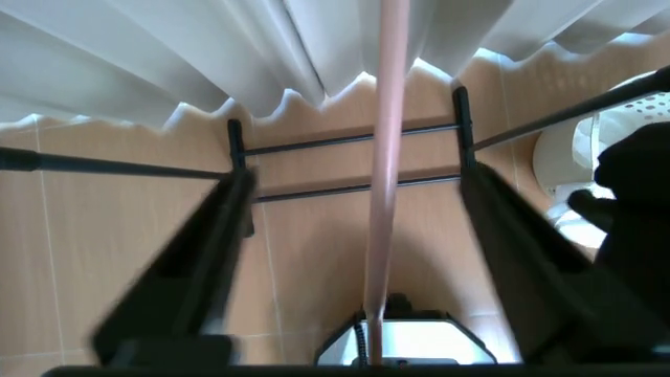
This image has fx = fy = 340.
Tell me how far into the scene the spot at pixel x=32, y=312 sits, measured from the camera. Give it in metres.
1.251 m
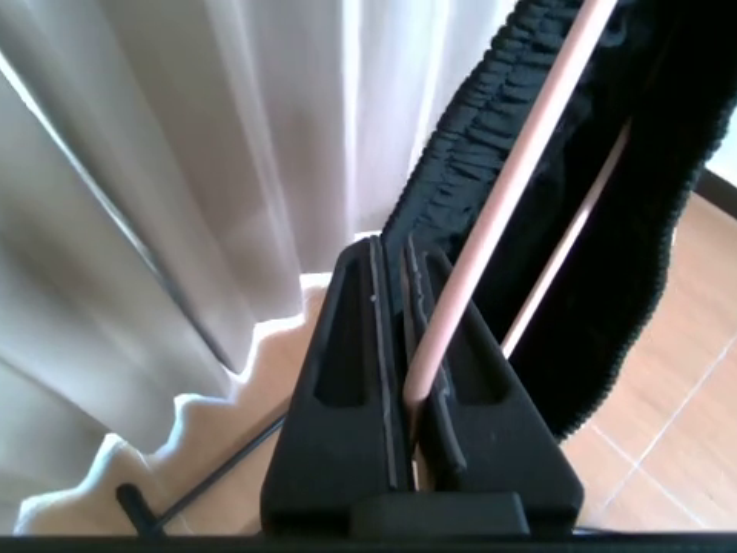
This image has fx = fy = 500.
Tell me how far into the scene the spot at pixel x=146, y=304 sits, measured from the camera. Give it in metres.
0.784 m
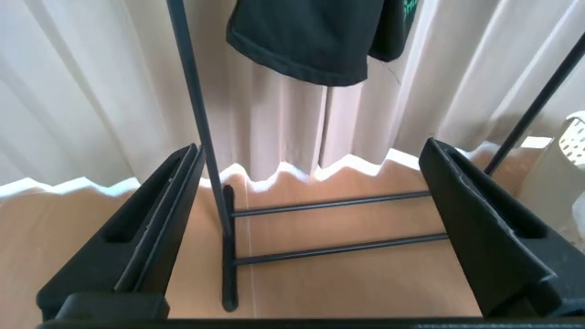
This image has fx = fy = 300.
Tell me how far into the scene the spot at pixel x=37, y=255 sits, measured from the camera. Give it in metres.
0.930 m
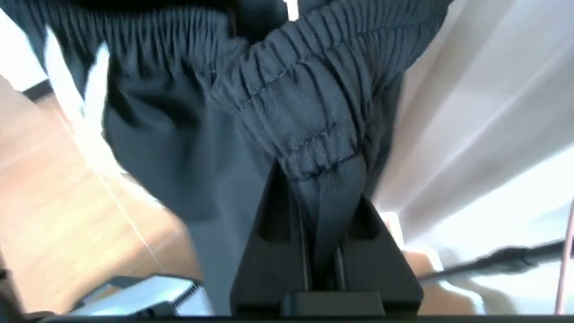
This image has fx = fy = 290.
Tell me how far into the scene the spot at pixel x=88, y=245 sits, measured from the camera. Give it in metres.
1.159 m
